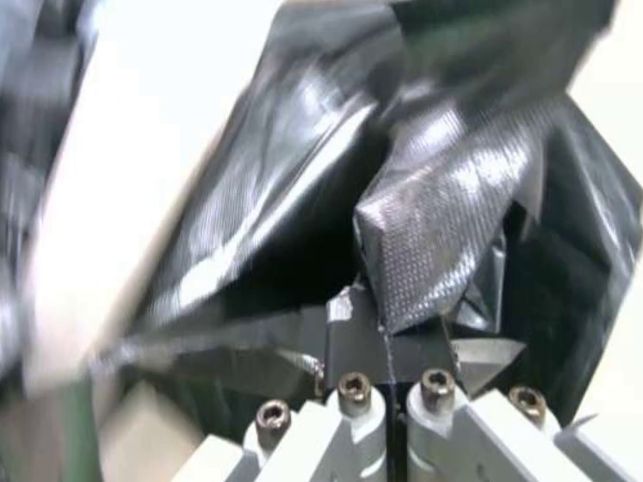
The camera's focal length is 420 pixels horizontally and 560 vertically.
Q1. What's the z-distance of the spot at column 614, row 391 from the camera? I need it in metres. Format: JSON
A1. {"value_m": 0.277}

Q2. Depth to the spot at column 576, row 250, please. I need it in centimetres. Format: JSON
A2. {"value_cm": 25.1}

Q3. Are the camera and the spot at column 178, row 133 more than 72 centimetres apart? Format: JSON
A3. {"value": false}

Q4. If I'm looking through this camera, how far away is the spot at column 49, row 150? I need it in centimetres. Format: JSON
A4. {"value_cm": 78.0}

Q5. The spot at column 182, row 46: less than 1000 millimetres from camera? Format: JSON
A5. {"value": true}

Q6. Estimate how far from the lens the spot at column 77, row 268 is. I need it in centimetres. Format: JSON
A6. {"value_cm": 69.1}

